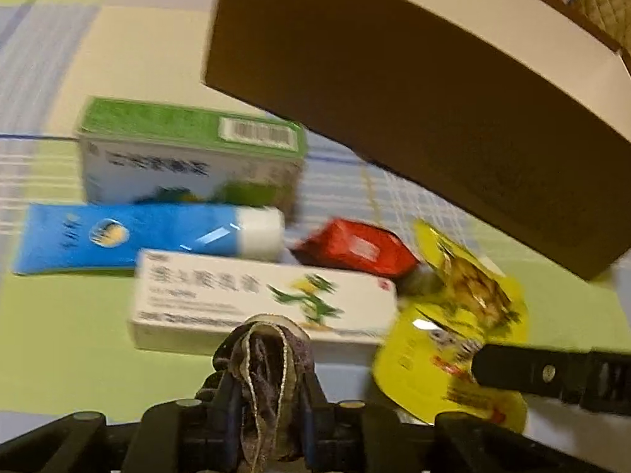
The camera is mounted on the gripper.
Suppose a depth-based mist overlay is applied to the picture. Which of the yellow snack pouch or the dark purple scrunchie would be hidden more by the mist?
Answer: the yellow snack pouch
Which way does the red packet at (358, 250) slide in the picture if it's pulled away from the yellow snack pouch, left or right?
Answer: left
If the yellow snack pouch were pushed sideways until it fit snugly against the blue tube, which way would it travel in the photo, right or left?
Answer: left
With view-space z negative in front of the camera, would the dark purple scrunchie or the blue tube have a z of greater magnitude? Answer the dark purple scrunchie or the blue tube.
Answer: the blue tube
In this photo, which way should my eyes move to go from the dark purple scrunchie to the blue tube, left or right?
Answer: left
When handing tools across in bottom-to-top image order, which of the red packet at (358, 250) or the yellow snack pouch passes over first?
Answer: the yellow snack pouch
